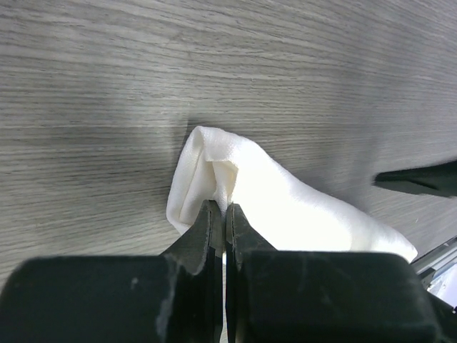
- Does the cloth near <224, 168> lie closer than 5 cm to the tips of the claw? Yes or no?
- Yes.
